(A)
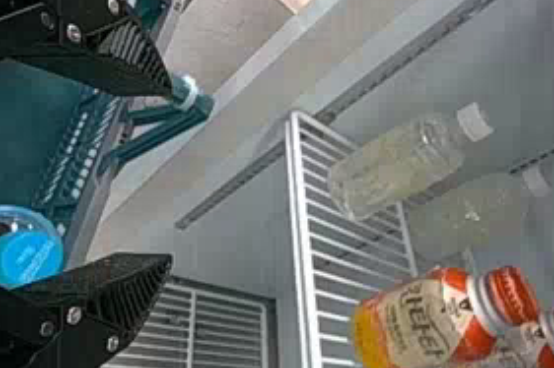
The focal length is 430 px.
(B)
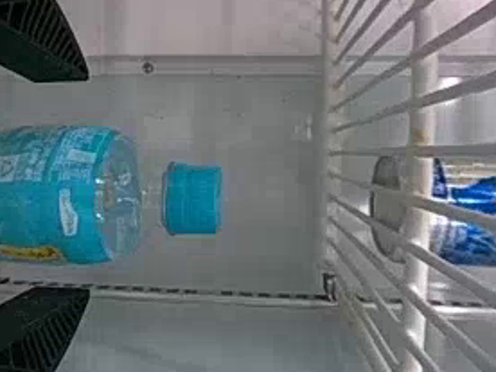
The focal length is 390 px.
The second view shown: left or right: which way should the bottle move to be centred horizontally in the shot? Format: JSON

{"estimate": "right"}

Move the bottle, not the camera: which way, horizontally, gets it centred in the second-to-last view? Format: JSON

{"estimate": "left"}

